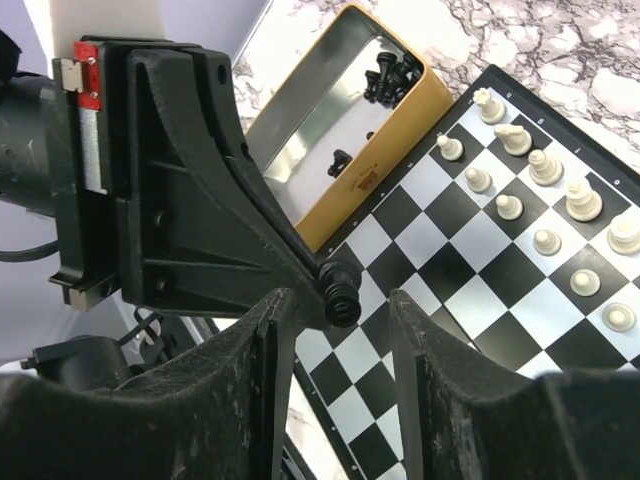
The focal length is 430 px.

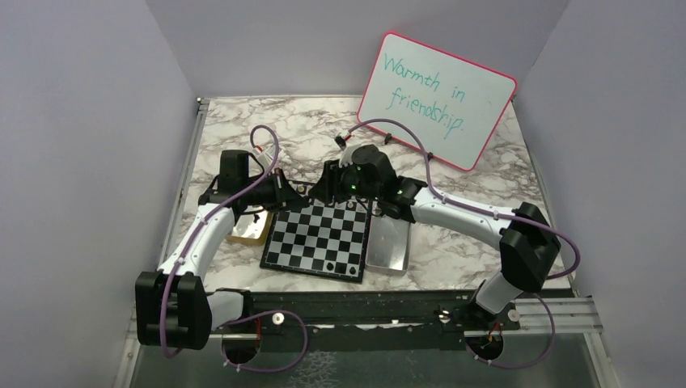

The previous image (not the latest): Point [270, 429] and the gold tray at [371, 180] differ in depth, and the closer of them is point [270, 429].
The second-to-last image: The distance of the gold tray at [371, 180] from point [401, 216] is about 3.9 centimeters.
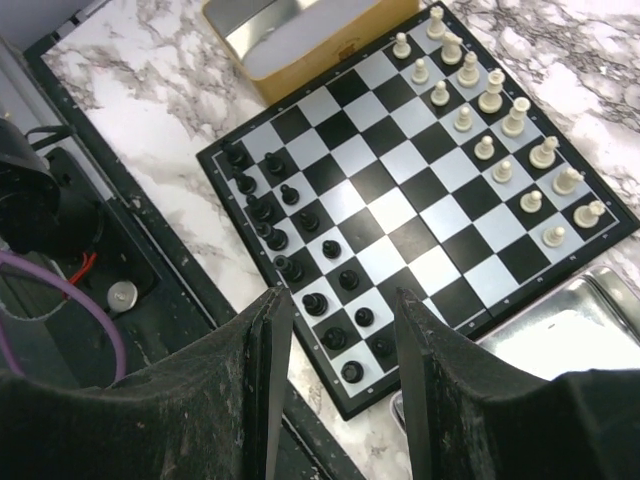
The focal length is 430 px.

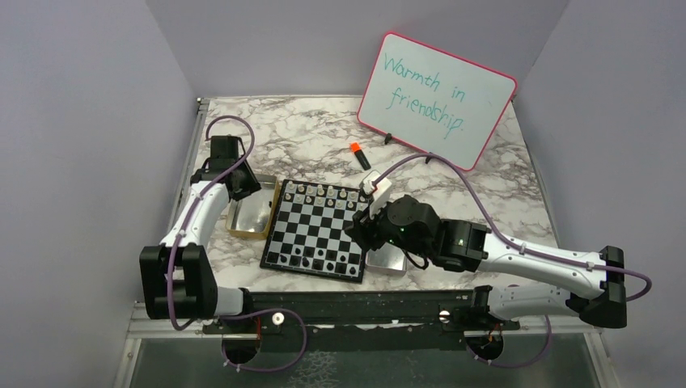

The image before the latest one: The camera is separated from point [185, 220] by 43.1 centimeters.
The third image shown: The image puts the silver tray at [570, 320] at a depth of 32.7 centimeters.
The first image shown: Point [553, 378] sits 3.2 centimeters from the camera.
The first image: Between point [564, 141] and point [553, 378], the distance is 28.0 centimeters.
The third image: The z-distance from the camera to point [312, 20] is 45.7 centimeters.
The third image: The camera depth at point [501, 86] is 34.7 centimeters.
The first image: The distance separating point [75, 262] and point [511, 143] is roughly 25.1 centimeters.
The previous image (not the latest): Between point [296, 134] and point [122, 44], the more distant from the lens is point [122, 44].
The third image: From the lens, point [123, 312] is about 41.7 centimeters away.
